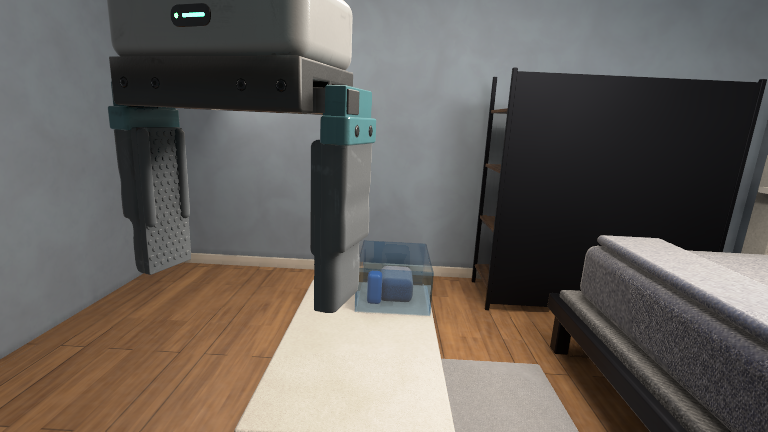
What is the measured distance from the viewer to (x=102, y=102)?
2.606 meters

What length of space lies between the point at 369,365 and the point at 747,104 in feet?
9.039

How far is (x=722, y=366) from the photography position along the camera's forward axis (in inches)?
48.01

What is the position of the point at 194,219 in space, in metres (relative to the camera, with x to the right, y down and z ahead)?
(-1.612, 0.030, 3.365)

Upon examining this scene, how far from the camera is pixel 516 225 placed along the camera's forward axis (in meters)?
2.644

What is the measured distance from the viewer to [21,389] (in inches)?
70.74

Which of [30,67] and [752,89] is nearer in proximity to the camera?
[30,67]

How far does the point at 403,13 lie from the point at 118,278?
2.845 meters

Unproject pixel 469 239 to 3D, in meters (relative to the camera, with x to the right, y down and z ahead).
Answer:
(0.722, 0.198, 3.338)

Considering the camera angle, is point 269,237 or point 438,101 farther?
point 269,237

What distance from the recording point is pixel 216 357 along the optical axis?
6.898 ft

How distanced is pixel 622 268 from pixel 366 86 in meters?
2.163

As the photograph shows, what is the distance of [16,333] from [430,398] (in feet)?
7.139

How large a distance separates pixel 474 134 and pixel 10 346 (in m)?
3.161

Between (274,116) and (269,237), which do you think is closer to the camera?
(274,116)

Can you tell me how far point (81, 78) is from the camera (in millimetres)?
2423

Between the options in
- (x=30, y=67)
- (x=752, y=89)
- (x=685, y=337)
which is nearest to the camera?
(x=685, y=337)

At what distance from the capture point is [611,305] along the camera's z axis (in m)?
1.836

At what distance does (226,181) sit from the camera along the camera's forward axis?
328.2 cm

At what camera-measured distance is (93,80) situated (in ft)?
8.264

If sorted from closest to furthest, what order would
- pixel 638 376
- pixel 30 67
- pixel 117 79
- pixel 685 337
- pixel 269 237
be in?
1. pixel 117 79
2. pixel 685 337
3. pixel 638 376
4. pixel 30 67
5. pixel 269 237

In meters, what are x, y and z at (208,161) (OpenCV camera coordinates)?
(-1.441, -0.447, 3.247)

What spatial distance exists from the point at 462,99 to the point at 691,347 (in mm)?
2243
